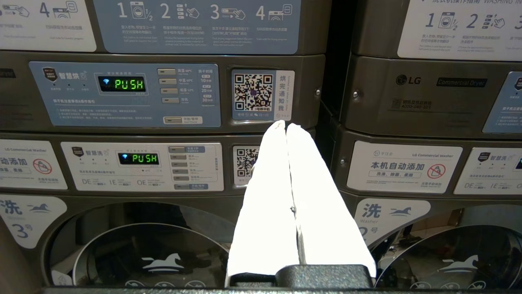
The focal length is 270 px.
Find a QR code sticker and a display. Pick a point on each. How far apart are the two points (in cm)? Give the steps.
QR code sticker: at (253, 85), depth ≈ 43.3 cm
Display: at (113, 84), depth ≈ 41.7 cm
Difference across the image ≈ 21.7 cm
Depth difference = 43.3 - 41.7 = 1.6 cm
Total distance = √(difference across the image² + depth difference²) = √(21.7² + 1.6²) = 21.8 cm
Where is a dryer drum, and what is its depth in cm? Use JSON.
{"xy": [468, 257], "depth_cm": 65.0}
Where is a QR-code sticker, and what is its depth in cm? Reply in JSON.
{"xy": [245, 152], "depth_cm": 49.0}
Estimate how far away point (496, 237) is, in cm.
61.4
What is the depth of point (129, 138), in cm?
46.2
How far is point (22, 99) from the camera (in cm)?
43.3
